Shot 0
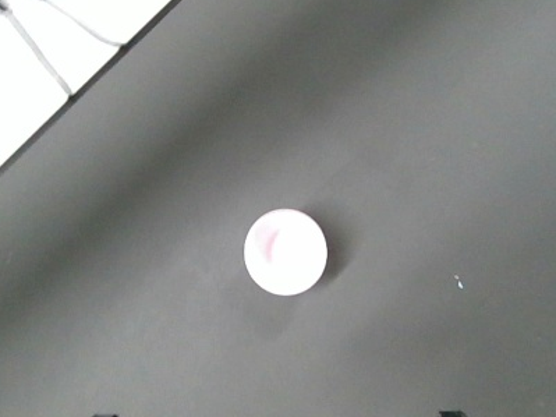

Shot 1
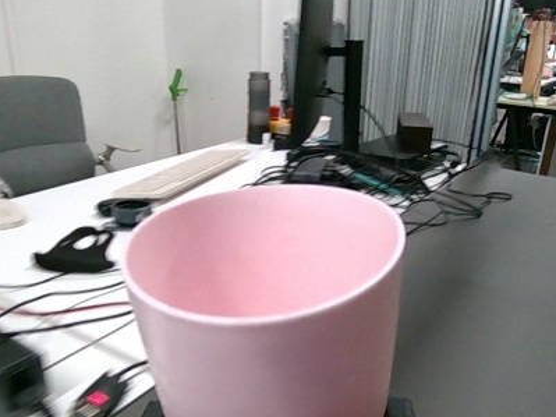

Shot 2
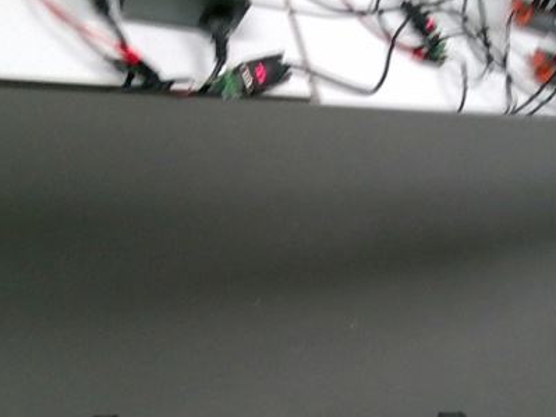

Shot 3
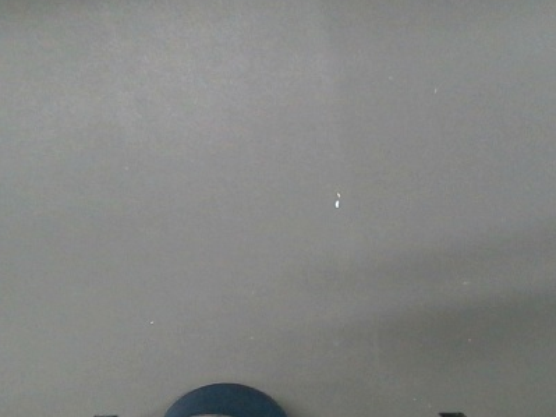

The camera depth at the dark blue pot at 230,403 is 561 mm.
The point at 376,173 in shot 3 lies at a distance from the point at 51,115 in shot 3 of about 337 mm.
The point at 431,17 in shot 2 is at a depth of 785 mm.
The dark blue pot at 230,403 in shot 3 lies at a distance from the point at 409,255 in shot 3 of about 245 mm.
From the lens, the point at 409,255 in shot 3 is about 565 mm away.
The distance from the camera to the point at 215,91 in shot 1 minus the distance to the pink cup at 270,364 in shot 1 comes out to 2568 mm.
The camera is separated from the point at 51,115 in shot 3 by 569 mm.
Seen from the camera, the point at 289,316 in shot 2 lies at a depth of 496 mm.
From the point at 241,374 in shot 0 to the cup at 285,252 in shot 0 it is 146 mm.
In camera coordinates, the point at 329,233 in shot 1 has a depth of 147 mm.
